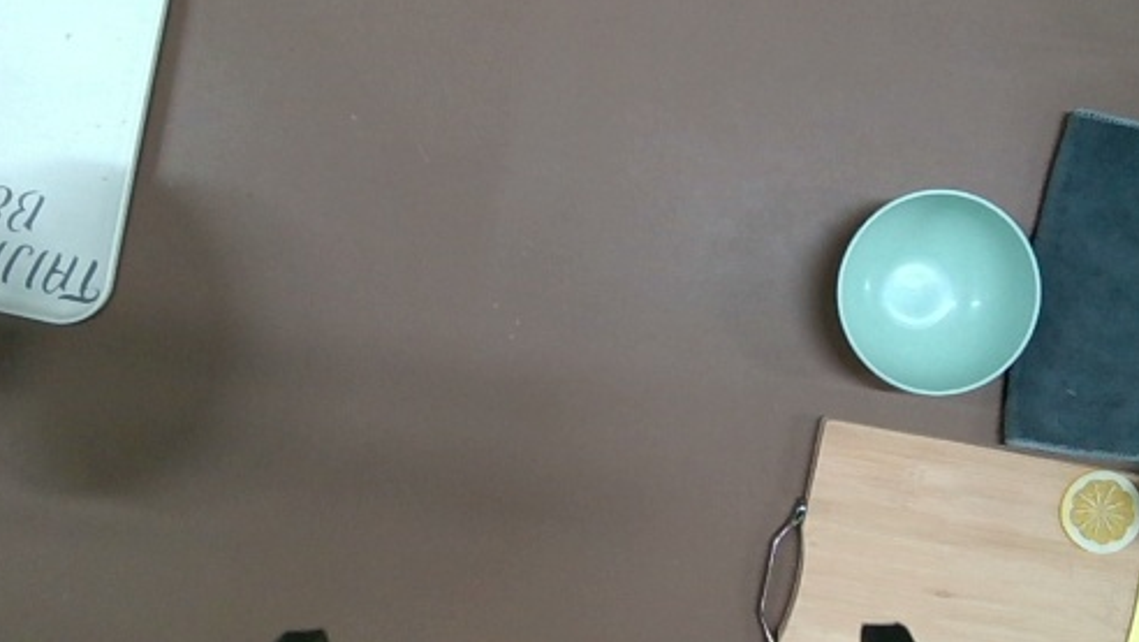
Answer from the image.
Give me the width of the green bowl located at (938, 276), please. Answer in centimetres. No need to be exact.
13cm.
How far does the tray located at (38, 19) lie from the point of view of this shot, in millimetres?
611mm.
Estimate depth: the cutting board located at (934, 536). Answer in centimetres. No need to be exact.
63cm.
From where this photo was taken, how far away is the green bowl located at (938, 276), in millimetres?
618mm.
